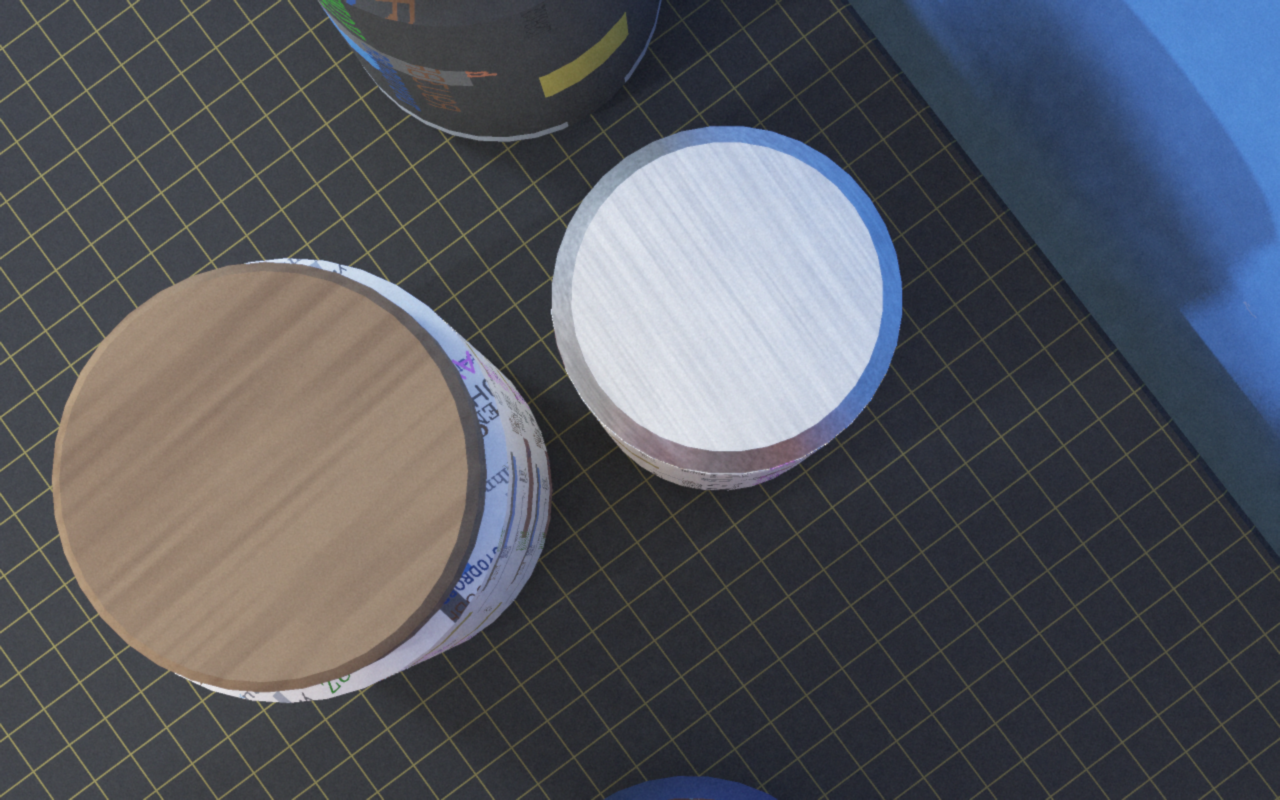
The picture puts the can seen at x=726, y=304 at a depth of thirty-four centimetres.
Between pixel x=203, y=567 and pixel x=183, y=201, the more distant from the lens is pixel x=183, y=201.
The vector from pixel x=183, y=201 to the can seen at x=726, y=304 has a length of nineteen centimetres.
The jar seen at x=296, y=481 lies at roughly thirty-three centimetres from the camera.
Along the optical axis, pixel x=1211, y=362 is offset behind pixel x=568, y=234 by thirteen centimetres.
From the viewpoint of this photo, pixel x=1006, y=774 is forty-five centimetres away.
